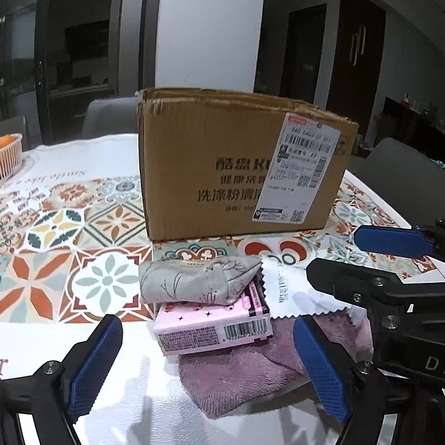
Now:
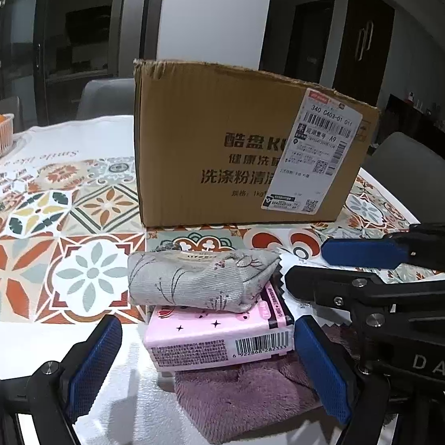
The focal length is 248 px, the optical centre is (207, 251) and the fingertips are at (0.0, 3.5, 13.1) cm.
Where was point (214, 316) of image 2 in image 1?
[207, 308]
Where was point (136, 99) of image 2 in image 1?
[140, 133]
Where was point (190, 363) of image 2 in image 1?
[189, 347]
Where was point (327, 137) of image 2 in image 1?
[307, 154]
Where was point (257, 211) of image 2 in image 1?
[249, 223]
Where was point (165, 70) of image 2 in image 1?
[163, 107]
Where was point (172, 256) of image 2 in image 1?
[175, 264]
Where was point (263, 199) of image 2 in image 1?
[253, 213]
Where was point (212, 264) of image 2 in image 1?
[204, 268]
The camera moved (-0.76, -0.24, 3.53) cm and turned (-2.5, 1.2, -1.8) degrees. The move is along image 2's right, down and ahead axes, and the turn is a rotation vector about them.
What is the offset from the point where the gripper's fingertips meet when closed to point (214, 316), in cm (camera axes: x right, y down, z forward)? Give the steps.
Same point in image 1: (207, 308)
Lens distortion: small
With the camera's turn undone = (207, 308) rotated by (2.5, -1.2, 1.8) degrees = (200, 297)
Parallax in y = 297 − 316 = -19 px
Pixels from centre = 297 − 251 = 46 px
Depth = (focal length × move down − pixels from centre × move ahead) ÷ parallax = (248 × (-0.24) − 46 × 3.53) ÷ (-19) = (-59.52 − 162.38) ÷ (-19) = -221.9 ÷ (-19) = 11.7 cm
Right of the camera = (x − centre x) × depth ÷ focal length = (214 − 207) × 11.7 ÷ 248 = 0.3 cm
Down from the camera = (y − centre y) × depth ÷ focal length = (316 − 251) × 11.7 ÷ 248 = 3.1 cm
From the fingertips = (right, down, depth) − fingertips = (0.3, 3.1, 11.7) − (0.0, 3.5, 13.1) = (0.3, -0.4, -1.4) cm
Would the fingertips close on that exact spot? yes
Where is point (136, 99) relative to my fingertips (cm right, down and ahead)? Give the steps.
Same point in image 1: (140, 133)
Lens distortion: too large to triangulate
Depth ≈ 14.7 cm
Right of the camera ≈ -5.1 cm
Down from the camera ≈ -10.9 cm
From the fingertips = (right, down, depth) − fingertips = (-5.1, -10.9, 14.7) − (0.0, 3.5, 13.1) = (-5.1, -14.4, 1.6) cm
Would the fingertips close on that exact spot? no
